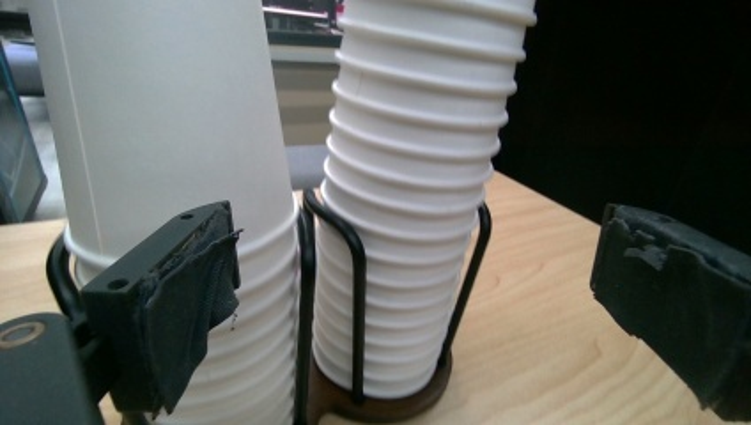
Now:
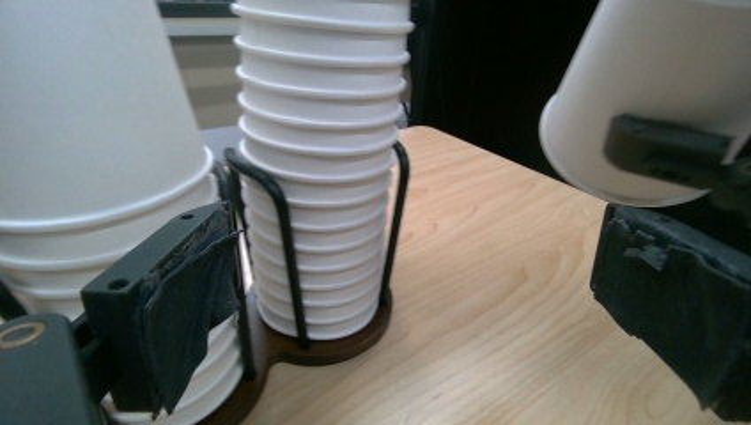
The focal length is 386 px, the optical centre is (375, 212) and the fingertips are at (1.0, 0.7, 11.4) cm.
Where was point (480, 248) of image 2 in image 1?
[547, 312]
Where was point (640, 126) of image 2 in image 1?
out of view
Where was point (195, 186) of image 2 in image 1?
[281, 238]
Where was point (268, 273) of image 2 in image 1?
[334, 323]
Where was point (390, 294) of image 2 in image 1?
[450, 354]
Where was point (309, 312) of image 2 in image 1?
[367, 364]
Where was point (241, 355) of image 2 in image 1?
[295, 405]
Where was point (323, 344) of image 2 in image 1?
[377, 402]
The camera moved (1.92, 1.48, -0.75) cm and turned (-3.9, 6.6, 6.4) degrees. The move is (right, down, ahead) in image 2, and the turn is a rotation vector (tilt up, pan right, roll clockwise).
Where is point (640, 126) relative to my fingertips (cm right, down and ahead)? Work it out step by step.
Same point in image 1: out of view, so can't triangulate
Estimated depth ≈ 14.7 cm
Right of the camera = (x − centre x) × depth / focal length = (640 − 375) × 14.7 / 386 = 10.1 cm
Down from the camera = (y − centre y) × depth / focal length = (126 − 212) × 14.7 / 386 = -3.3 cm
Offset = (right, down, depth) − fingertips = (10.1, -3.3, 14.7) − (1.0, 0.7, 11.4) = (9.1, -4.0, 3.3) cm
Between the fingers? no
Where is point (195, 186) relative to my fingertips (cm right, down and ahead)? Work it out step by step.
Same point in image 1: (281, 238)
Lens distortion: small
Without the rotation = (281, 238) rotated by (3.9, -6.6, -6.4) degrees = (235, 225)
Disparity in x = 235 − 195 = 40 px
Pixels from centre = 235 − 375 = -140 px
Depth = (focal length × move right − pixels from centre × move ahead) / disparity = (386 × 1.92 − (-140) × (-0.75)) / 40 = (741.12 − 105) / 40 = 636.12 / 40 = 15.9 cm
Right of the camera = (x − centre x) × depth / focal length = (195 − 375) × 15.9 / 386 = -7.4 cm
Down from the camera = (y − centre y) × depth / focal length = (186 − 212) × 15.9 / 386 = -1.1 cm
Offset = (right, down, depth) − fingertips = (-7.4, -1.1, 15.9) − (1.0, 0.7, 11.4) = (-8.4, -1.8, 4.5) cm
Between the fingers? no
